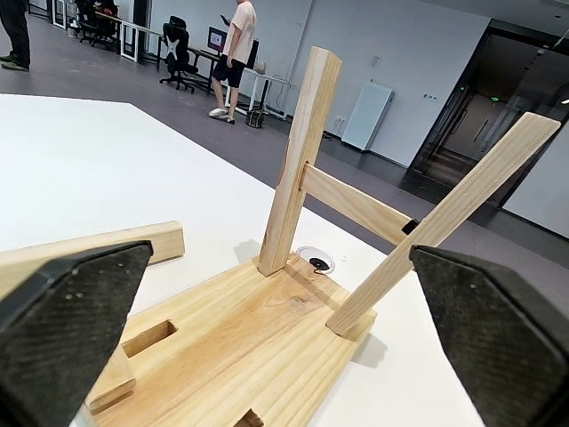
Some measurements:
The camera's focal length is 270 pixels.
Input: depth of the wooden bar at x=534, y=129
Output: about 155 millimetres
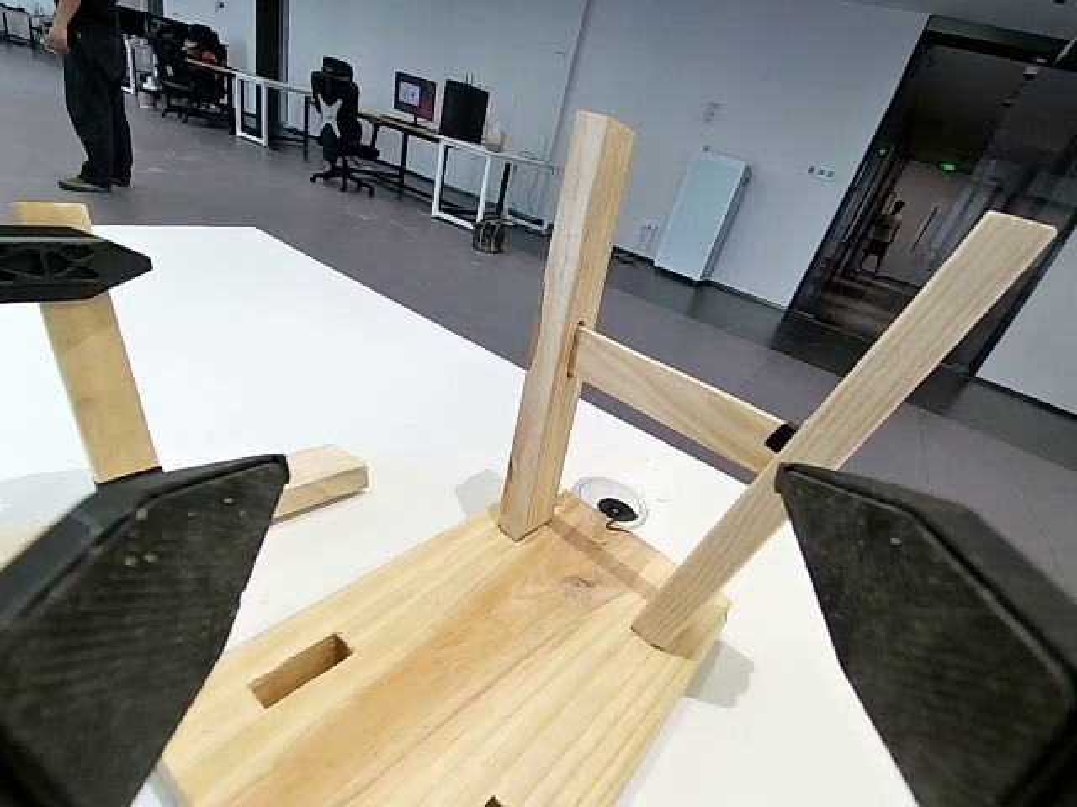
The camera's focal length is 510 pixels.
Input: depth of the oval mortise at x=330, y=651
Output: about 212 millimetres
